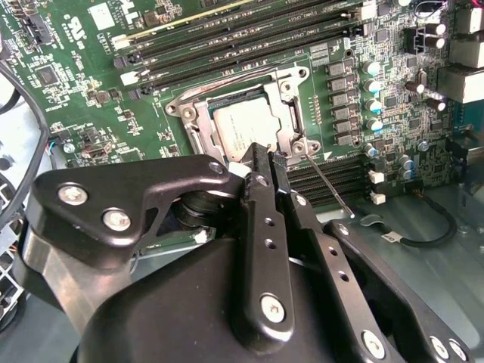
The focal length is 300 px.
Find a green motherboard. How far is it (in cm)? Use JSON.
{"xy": [113, 68], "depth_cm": 20.0}
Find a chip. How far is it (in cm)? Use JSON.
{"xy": [46, 75], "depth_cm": 20.1}
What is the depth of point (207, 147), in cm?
22.1
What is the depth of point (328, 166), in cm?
23.6
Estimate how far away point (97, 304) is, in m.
0.066
